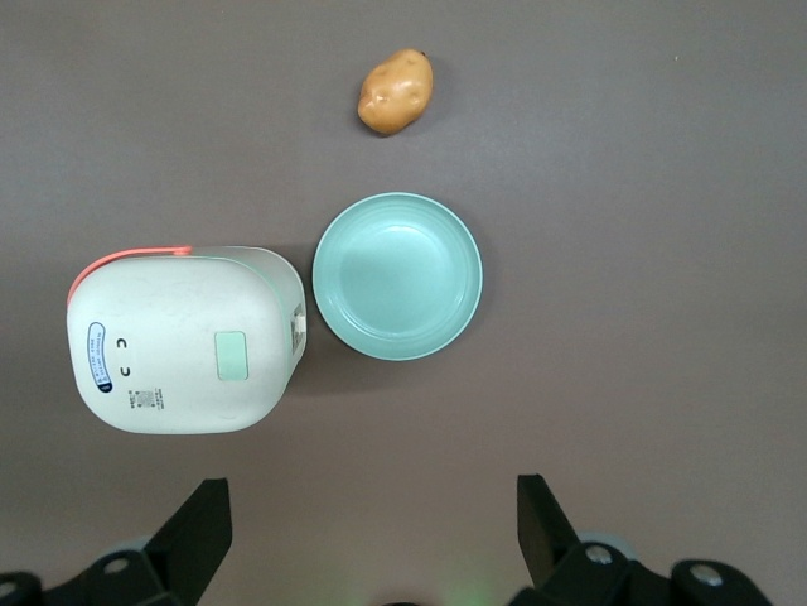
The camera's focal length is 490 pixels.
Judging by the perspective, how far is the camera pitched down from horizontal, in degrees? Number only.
79
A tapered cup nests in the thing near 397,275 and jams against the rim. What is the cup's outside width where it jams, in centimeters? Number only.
18.5
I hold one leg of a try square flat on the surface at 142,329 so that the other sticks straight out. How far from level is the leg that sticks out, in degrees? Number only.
88
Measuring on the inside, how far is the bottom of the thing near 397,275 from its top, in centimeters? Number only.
1.5
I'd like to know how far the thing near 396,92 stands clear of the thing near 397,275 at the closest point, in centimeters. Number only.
6.3
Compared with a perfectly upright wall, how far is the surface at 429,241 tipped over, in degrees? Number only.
83
